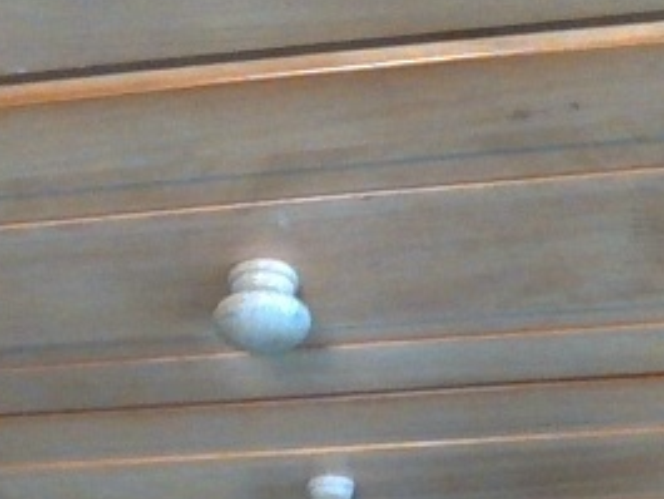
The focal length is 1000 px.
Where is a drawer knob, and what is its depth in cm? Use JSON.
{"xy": [264, 319], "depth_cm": 25.5}
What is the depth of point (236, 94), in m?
0.21
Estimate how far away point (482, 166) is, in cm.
23.0
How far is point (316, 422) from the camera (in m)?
0.35
